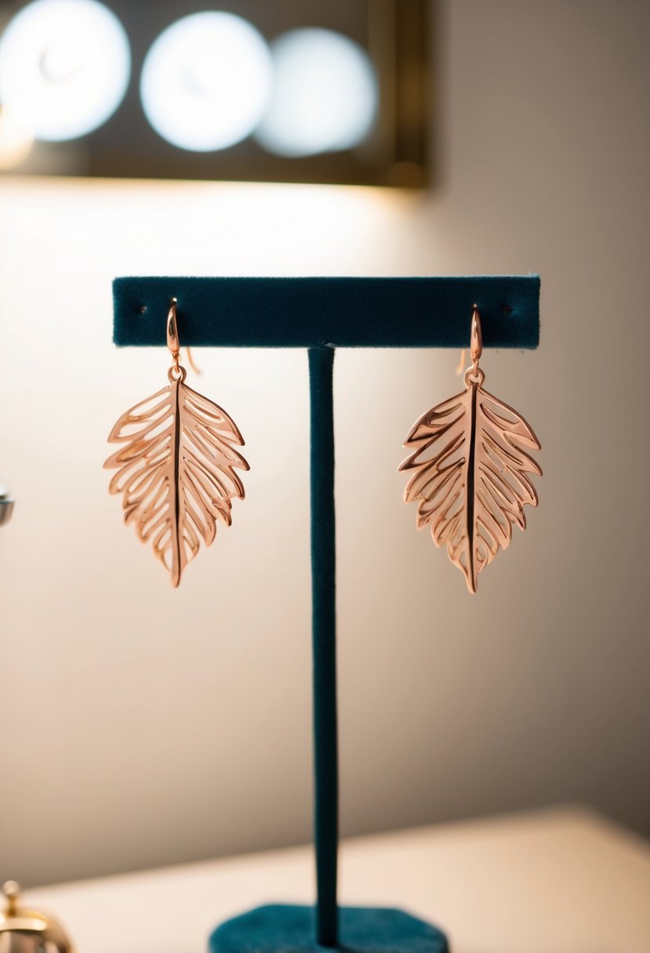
[request] How wide does the cut-out leaf detail @ (176, 472) measure? Use mm. Roughly is fine.
[reply] 24 mm
[request] I need the width of the rose gold leaf earring @ (471, 470).
A: 5 mm B: 12 mm C: 51 mm D: 24 mm
[reply] D
[request] How long is the rose gold leaf earring @ (471, 470), measured along its longest visible side?
A: 107 mm B: 158 mm C: 72 mm D: 49 mm
[reply] D
[request] how long the cut-out leaf detail @ (176, 472) is?
A: 24 mm B: 35 mm C: 52 mm
[reply] B
[request] wondering how long the velvet display bar @ (328, 313) is
A: 17 mm B: 45 mm C: 72 mm D: 28 mm
[reply] C
